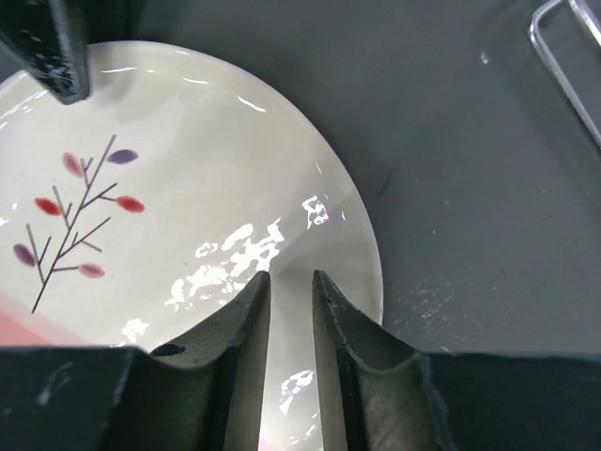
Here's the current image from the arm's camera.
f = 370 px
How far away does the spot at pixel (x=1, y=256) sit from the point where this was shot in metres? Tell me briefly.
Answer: About 0.166 m.
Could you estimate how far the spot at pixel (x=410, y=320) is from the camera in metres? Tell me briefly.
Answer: Depth: 0.158 m.
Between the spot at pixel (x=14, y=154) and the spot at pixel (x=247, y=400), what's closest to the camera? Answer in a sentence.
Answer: The spot at pixel (x=247, y=400) is nearer.
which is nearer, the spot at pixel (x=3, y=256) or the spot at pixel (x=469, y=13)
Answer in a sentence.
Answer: That would be the spot at pixel (x=469, y=13).
